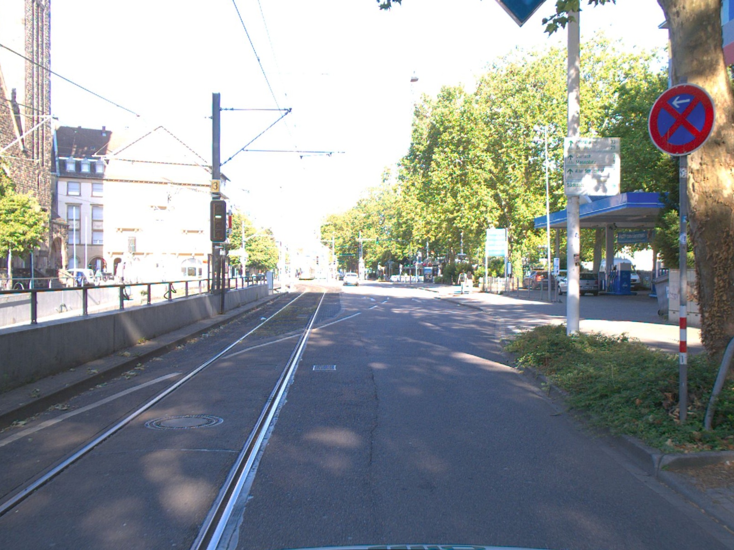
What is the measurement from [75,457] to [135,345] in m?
7.70

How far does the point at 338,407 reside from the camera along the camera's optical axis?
344 inches

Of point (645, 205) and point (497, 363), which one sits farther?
point (645, 205)

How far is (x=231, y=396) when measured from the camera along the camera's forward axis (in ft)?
30.5

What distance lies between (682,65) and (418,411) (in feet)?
15.0

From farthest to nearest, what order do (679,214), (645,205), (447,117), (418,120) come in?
(418,120) → (447,117) → (645,205) → (679,214)

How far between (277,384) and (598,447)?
16.6 ft

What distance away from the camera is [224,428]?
294 inches

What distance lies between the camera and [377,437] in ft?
23.4

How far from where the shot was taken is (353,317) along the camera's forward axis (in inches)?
1010

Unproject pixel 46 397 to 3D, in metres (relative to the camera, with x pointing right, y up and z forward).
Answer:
(-3.63, -1.32, 8.50)

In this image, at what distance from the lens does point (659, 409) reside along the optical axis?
679 cm

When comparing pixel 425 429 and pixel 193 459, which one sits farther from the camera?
pixel 425 429

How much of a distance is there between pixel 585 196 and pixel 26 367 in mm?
9389

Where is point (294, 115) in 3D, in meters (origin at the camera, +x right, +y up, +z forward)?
(-2.43, 5.07, 24.77)

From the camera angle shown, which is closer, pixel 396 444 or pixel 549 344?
pixel 396 444

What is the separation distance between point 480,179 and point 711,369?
58.1m

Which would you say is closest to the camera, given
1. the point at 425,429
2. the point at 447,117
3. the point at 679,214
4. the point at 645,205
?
the point at 425,429

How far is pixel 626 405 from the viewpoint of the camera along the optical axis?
7224 mm

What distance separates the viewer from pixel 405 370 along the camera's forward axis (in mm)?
12039

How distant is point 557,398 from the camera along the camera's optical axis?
9393 millimetres

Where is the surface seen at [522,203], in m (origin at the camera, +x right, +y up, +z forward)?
(13.83, 6.05, 65.59)

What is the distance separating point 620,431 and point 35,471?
16.3ft
